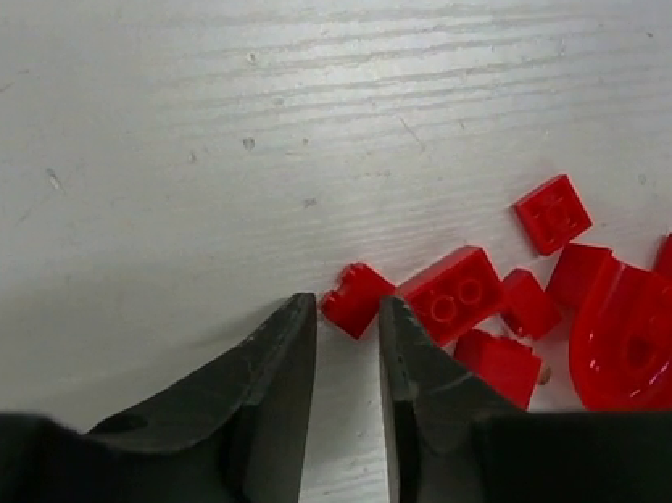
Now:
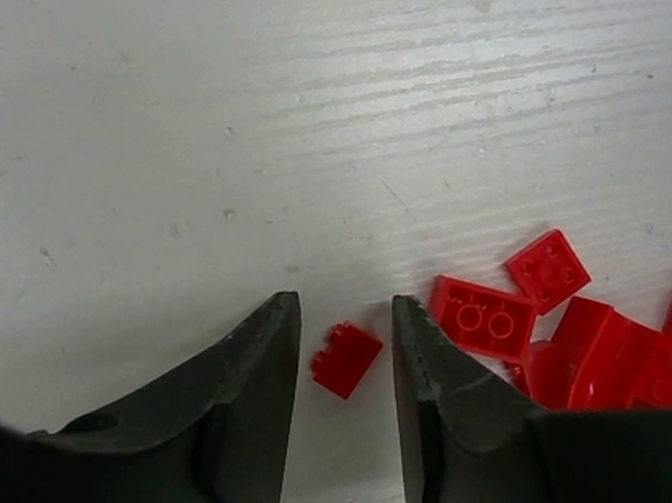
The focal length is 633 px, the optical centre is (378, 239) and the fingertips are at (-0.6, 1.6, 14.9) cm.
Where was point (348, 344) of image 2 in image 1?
[361, 286]
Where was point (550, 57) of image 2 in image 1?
[562, 8]
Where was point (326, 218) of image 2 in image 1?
[345, 152]
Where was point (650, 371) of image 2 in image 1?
[644, 309]
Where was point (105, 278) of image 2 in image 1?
[116, 203]
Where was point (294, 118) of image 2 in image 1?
[317, 49]
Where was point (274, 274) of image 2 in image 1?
[292, 207]
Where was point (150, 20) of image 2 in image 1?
out of view
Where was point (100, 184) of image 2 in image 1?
[114, 104]
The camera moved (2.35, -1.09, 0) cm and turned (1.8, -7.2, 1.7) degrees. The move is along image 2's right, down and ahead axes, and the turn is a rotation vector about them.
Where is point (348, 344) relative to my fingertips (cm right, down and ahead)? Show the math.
Match in image 1: (361, 286)
Lens distortion: small
Corrected for the turn = (361, 286) rotated by (-1.8, 7.2, -1.7) degrees = (443, 306)
Parallax in x = 443 - 348 = 95 px
Pixels from centre = 443 - 378 = 65 px
Depth = (focal length × move right - pixels from centre × move ahead) / parallax = (633 × 2.35 - 65 × 0) / 95 = (1487.55 - 0) / 95 = 1487.55 / 95 = 15.7 cm
Right of the camera = (x - centre x) × depth / focal length = (348 - 378) × 15.7 / 633 = -0.7 cm
Down from the camera = (y - centre y) × depth / focal length = (344 - 239) × 15.7 / 633 = 2.6 cm
Offset = (right, down, depth) - fingertips = (-0.7, 2.6, 15.7) - (-0.6, 1.6, 14.9) = (-0.1, 1.0, 0.8) cm
Between the fingers? maybe
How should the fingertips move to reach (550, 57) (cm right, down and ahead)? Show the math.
Match in image 1: (562, 8)
Lens distortion: small
Corrected for the turn = (562, 8) rotated by (-1.8, 7.2, -1.7) degrees = (642, 14)
Parallax in x = 642 - 550 = 92 px
Pixels from centre = 642 - 378 = 264 px
Depth = (focal length × move right - pixels from centre × move ahead) / parallax = (633 × 2.35 - 264 × 0) / 92 = (1487.55 - 0) / 92 = 1487.55 / 92 = 16.2 cm
Right of the camera = (x - centre x) × depth / focal length = (550 - 378) × 16.2 / 633 = 4.4 cm
Down from the camera = (y - centre y) × depth / focal length = (57 - 239) × 16.2 / 633 = -4.7 cm
Offset = (right, down, depth) - fingertips = (4.4, -4.7, 16.2) - (-0.6, 1.6, 14.9) = (5.0, -6.3, 1.3) cm
Between the fingers? no
